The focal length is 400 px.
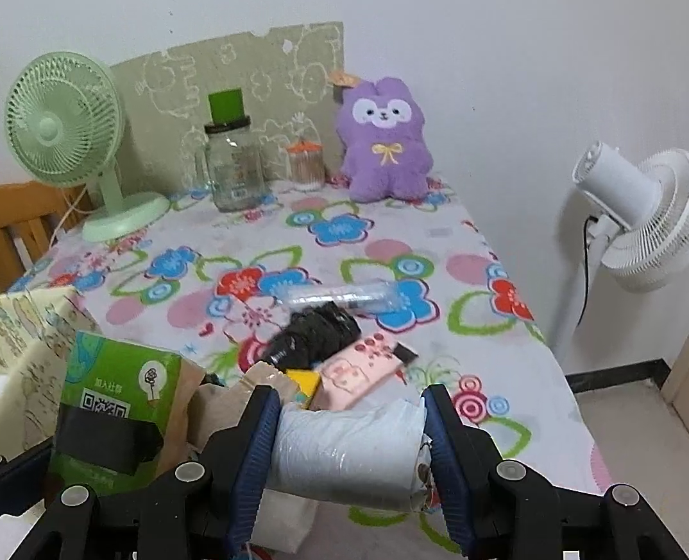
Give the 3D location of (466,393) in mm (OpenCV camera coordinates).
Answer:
(89, 82, 271)

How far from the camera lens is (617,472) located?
837 mm

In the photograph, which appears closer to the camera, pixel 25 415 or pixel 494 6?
pixel 25 415

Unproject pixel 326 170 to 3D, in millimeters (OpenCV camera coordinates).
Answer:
(-33, -203, 714)

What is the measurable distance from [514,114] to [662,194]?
0.32 m

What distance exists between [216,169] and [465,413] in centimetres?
49.2

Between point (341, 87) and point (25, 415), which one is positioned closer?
point (25, 415)

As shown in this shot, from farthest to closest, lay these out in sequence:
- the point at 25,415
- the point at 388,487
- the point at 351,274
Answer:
the point at 351,274 → the point at 25,415 → the point at 388,487

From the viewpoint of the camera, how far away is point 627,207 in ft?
1.79

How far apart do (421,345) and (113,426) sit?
256 mm

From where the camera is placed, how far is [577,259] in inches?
32.19

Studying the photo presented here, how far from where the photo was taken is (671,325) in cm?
94.7

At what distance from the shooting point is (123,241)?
1.828 ft

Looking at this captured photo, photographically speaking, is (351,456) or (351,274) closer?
(351,456)

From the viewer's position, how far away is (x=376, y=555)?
0.578 ft

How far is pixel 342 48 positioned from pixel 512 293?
1.642ft

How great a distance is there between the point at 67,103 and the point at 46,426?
45.2 cm

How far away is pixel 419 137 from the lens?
1.937 feet

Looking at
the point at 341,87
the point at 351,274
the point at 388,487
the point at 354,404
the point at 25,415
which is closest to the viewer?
the point at 388,487

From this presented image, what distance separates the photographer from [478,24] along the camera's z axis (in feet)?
1.86

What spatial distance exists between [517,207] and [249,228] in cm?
53.9

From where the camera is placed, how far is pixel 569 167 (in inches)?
27.66

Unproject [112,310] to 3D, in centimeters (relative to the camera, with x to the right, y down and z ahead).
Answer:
(-26.4, 3.2, 39.4)
